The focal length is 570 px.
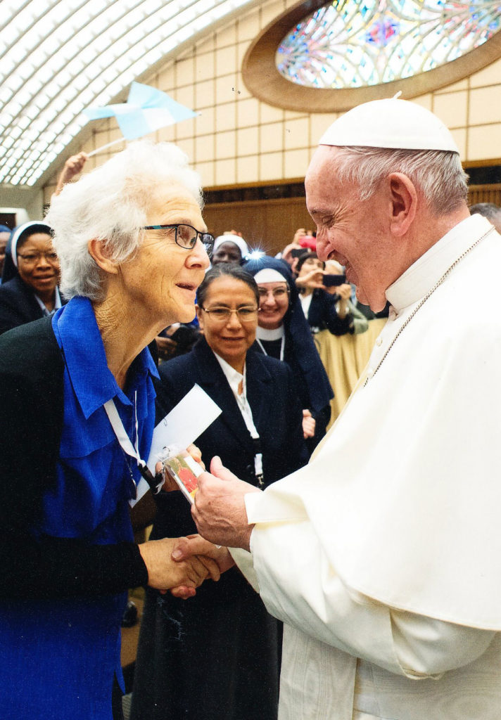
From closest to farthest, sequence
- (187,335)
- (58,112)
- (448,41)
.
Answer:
(187,335)
(448,41)
(58,112)

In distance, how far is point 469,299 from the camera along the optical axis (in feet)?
3.65

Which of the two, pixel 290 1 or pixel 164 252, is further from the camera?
pixel 290 1

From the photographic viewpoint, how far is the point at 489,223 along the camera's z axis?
134 cm

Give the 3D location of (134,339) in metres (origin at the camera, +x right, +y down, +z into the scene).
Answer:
(-0.30, -0.05, 1.45)

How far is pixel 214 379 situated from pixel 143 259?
98 cm

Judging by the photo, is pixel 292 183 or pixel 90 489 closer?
pixel 90 489

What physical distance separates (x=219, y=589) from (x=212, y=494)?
0.85 metres

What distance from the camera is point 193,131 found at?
1243cm

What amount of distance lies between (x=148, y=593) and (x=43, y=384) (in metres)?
1.16

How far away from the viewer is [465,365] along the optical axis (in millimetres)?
1031

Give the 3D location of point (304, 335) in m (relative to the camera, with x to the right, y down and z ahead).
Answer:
(0.33, -0.15, 3.45)

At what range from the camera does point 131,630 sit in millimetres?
3102

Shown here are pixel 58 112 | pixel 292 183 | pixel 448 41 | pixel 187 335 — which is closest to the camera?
pixel 187 335

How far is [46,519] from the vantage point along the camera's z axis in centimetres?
129

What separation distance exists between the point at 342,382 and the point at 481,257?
3.07 m

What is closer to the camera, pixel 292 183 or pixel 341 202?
pixel 341 202

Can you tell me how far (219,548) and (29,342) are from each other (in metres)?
0.76

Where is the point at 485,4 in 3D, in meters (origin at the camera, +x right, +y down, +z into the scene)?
(3.81, -5.75, 9.22)

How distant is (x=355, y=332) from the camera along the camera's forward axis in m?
4.30

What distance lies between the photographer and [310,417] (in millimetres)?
3232

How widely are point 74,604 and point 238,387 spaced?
3.88 ft

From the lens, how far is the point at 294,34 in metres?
10.9
